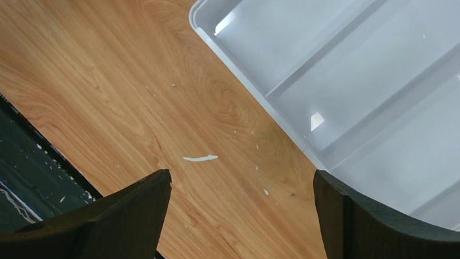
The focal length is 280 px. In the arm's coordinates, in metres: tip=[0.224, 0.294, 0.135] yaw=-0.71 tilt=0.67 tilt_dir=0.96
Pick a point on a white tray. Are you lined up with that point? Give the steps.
White tray: at (381, 67)
Going straight down, the gripper lands at: (256, 134)
Offset right in the picture ≈ 0.105 m
Offset up in the picture ≈ 0.060 m
Picture right, in the arm's axes = (cos(yaw), sin(yaw)) = (cos(-0.71), sin(-0.71)) = (0.758, -0.652)
Picture up, in the arm's axes = (-sin(yaw), cos(yaw)) = (0.652, 0.758)
Move = offset right · picture right + offset up · picture up = 0.105 · (0.758, -0.652) + 0.060 · (0.652, 0.758) = (0.119, -0.023) m
Goal = tip + move = (0.224, 0.294) + (0.119, -0.023) = (0.343, 0.271) m
Distance to move = √(0.119² + (-0.023)²) = 0.121 m
Lined up (within 0.02 m)? 0.121 ≥ 0.02, so no
